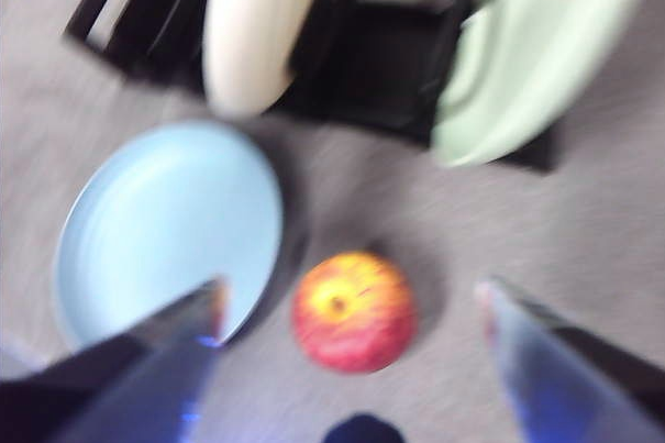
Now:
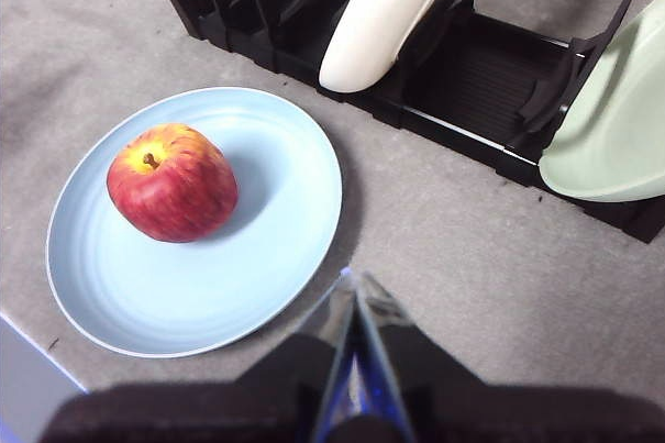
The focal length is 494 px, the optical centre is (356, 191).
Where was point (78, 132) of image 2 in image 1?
[59, 198]
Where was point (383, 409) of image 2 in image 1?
on the gripper
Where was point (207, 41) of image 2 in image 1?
[143, 85]
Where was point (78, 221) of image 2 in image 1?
[75, 278]
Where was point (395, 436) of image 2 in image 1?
on the gripper
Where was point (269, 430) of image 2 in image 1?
on the gripper
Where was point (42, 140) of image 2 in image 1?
[32, 213]
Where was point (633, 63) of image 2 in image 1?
[504, 13]
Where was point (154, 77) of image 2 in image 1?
[107, 132]
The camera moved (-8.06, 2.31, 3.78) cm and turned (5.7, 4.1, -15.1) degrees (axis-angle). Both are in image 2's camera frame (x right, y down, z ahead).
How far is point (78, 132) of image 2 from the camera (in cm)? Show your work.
Same point in image 1: (59, 198)
Lens distortion: small
With the camera's turn undone = (59, 198) rotated by (-5.7, -4.1, 15.1) degrees = (12, 162)
Disparity in x = 12 - 78 = -66 px
Pixels from centre = 12 - 356 = -344 px
Depth = (focal length · move right - pixels from centre · move ahead) / disparity = (494 · (-8.06) - (-344) · 3.78) / (-66) = (-3981.64 - (-1300.32)) / (-66) = -2681.32 / (-66) = 40.6 cm
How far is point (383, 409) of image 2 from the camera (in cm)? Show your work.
Same point in image 1: it moves with the camera, so can't triangulate
Estimated depth ≈ 8.9 cm
